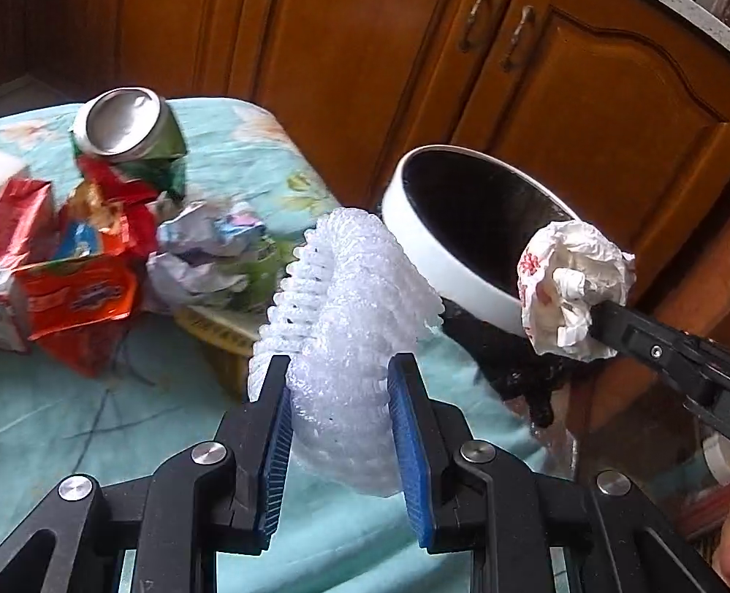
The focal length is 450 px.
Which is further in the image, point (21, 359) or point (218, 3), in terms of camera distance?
point (218, 3)

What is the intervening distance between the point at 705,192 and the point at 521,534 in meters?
0.773

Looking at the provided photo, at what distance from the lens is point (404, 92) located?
67.1cm

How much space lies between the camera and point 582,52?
526 mm

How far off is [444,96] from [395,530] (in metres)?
0.618

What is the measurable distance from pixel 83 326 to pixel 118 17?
0.986m

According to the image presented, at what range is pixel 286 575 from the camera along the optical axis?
181 mm

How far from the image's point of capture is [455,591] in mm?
194

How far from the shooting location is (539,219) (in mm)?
408

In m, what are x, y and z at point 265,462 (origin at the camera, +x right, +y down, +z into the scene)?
(-0.018, 0.031, 0.080)

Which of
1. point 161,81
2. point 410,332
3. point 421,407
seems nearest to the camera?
point 421,407

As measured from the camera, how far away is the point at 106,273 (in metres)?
0.194

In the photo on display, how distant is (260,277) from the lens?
0.230 m

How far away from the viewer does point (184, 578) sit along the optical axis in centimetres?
5.0

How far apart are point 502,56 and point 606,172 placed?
0.240 metres

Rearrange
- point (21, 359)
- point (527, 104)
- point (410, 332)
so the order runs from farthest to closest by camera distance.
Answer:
point (527, 104), point (21, 359), point (410, 332)

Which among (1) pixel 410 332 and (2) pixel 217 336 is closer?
(1) pixel 410 332

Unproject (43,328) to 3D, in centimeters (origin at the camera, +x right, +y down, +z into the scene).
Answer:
(-15.3, 2.0, 18.0)

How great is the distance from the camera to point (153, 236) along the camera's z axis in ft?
0.673

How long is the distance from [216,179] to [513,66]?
1.566 feet

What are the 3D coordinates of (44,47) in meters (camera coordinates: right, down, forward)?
(-0.950, -0.712, 0.954)

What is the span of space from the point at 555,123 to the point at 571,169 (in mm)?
77

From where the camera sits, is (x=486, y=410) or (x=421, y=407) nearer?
(x=421, y=407)
